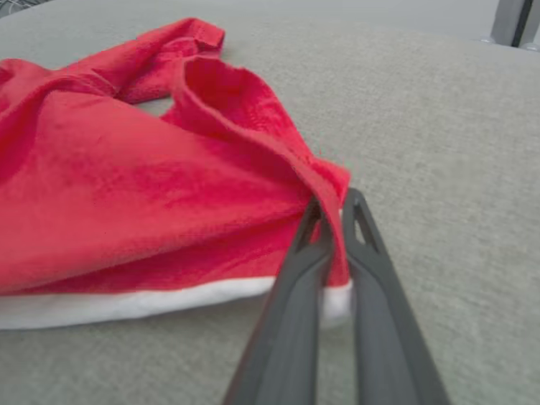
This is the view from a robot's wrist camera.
**Question:** Is pixel (356,86) nearer the camera than pixel (520,15), or is it the reverse? Tell me briefly.
**Answer:** Depth-wise, of pixel (356,86) and pixel (520,15), the nearer is pixel (356,86).

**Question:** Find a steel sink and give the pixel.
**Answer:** I can't answer that: there isn't a steel sink in the photo.

**Question:** Where in the image do you see the white hem, and how far from the camera (in centimetres)?
**Answer:** (99,308), 14.4 cm

**Question:** Tell me the distance from the camera to pixel (403,52). (in centimetres) Tell me briefly.
**Answer:** The distance from the camera to pixel (403,52) is 25.5 cm.

